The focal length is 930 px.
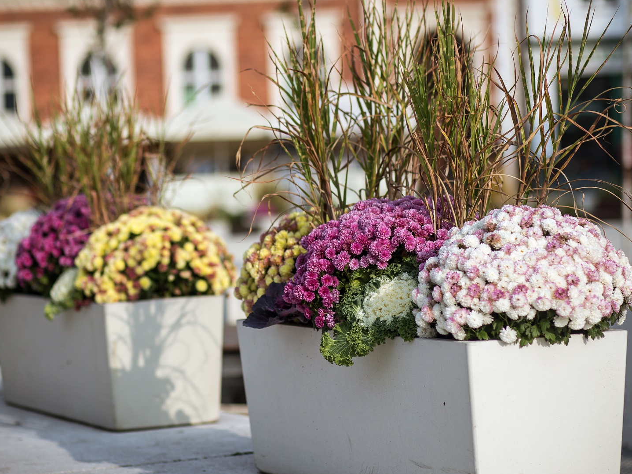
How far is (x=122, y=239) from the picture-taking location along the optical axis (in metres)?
4.22

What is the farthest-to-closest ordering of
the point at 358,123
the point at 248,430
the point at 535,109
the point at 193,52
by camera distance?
the point at 193,52 → the point at 248,430 → the point at 358,123 → the point at 535,109

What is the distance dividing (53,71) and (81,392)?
833 inches

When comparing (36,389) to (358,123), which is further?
(36,389)

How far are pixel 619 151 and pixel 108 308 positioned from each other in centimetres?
1952

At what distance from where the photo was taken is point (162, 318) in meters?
4.21

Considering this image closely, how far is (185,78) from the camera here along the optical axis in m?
24.3

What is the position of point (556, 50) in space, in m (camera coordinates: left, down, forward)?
(-0.72, -0.56, 2.80)

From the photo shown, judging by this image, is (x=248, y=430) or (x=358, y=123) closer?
(x=358, y=123)

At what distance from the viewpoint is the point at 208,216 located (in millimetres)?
18741

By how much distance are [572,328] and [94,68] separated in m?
21.4

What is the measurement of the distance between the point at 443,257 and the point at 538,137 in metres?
11.3

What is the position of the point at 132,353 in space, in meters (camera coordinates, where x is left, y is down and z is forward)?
(0.83, 0.53, 4.19)

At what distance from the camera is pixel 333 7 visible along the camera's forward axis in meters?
24.0

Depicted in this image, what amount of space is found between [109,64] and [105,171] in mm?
9037

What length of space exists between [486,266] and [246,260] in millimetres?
1165

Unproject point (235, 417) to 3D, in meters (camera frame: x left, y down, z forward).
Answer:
(0.40, 0.90, 4.63)

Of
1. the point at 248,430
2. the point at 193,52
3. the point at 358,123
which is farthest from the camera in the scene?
the point at 193,52

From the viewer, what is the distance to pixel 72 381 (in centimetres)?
448

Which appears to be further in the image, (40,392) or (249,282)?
(40,392)

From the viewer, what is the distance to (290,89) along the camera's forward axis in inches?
136

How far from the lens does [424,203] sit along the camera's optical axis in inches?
126

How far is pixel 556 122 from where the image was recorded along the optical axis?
285 centimetres
